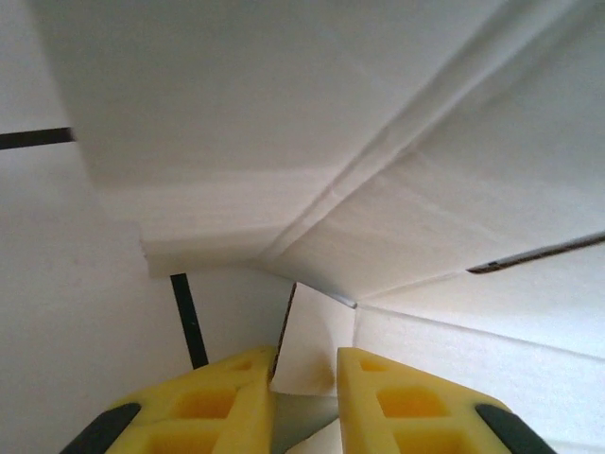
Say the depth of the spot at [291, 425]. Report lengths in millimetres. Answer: 93
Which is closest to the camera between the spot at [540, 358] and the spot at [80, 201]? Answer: spot at [80, 201]
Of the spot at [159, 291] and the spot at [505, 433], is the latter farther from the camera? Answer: no
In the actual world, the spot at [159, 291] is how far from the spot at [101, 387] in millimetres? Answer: 24
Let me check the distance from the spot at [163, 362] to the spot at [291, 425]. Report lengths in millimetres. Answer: 35
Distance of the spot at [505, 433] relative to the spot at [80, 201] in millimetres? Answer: 99
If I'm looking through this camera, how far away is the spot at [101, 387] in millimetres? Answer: 84
